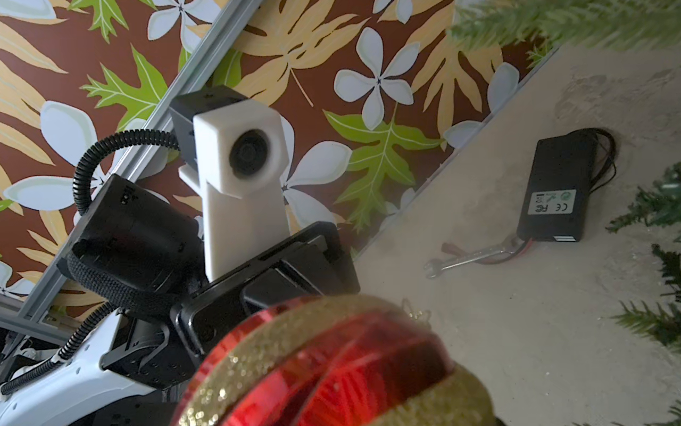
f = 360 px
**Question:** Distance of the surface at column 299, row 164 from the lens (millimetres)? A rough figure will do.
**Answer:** 628 millimeters.

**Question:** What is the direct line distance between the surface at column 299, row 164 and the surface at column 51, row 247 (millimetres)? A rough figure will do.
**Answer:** 416 millimeters.

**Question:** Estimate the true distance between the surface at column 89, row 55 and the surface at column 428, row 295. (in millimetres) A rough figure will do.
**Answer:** 557 millimeters.

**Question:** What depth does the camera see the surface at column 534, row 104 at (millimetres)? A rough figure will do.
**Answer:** 593 millimeters.

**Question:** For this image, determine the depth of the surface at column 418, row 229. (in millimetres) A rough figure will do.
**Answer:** 630 millimeters.

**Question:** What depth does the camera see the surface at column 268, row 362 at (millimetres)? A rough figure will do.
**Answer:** 62 millimeters.

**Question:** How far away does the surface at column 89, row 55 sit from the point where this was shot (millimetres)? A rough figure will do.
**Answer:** 463 millimeters.

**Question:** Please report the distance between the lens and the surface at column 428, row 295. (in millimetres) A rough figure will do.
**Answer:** 549 millimeters.

